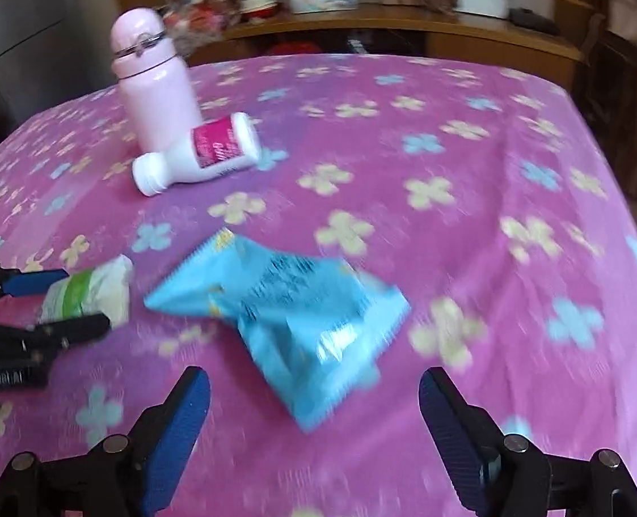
Does the flowered pink tablecloth at [505, 306] or pixel [308, 25] sit farther from the camera? Use a full sentence. Of the flowered pink tablecloth at [505, 306] and pixel [308, 25], the more distant from the viewpoint is pixel [308, 25].
Work out how far pixel [486, 463] is from the camera's viewpoint. Give it in m. Use a full sentence. In this image, the depth of pixel [486, 463] is roughly 0.062m.
Distance of the crumpled blue snack wrapper at [289, 312] from the lens (m)? Use a full sentence. The range from the camera to the crumpled blue snack wrapper at [289, 312] is 0.162m.
In this picture, how far from the camera is pixel [349, 173] (m)? Use a full sentence. The z-distance from the camera to pixel [349, 173] is 0.281m.
Find the distance between pixel [279, 175] and the camera. Give it in m. Use a full sentence. In camera coordinates, pixel [279, 175] has a depth of 0.292m.
Can you tell how far pixel [246, 288] is from the camera (m)? Use a full sentence. The distance between the lens and pixel [246, 288] is 0.182m.
What distance separates pixel [347, 292] from the camera (m)? Use a full sentence. In this image, the depth of pixel [347, 292] is roughly 0.173m.
